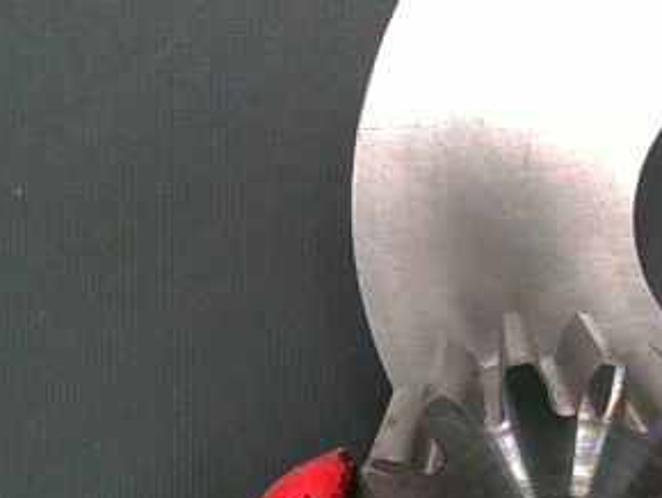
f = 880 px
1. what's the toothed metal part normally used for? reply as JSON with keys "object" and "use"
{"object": "gear", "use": "transmitting rotation and torque by meshing with other toothed parts"}
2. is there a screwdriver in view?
No, none visible.
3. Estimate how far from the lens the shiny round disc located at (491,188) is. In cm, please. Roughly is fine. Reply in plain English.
Measured from the camera, the shiny round disc located at (491,188) is 13 cm away.
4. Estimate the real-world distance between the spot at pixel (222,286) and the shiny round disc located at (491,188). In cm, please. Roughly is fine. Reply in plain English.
The spot at pixel (222,286) and the shiny round disc located at (491,188) are 5 cm apart.
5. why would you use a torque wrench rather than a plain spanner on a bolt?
It lets you tighten the bolt to a set torque so it's neither too loose nor overtightened.
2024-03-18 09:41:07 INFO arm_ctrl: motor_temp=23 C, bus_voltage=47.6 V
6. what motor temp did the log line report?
23 C
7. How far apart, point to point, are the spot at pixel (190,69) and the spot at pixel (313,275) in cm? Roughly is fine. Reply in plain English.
Measured point to point, the spot at pixel (190,69) and the spot at pixel (313,275) are 4 cm apart.
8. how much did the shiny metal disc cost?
Can't tell from a photo.
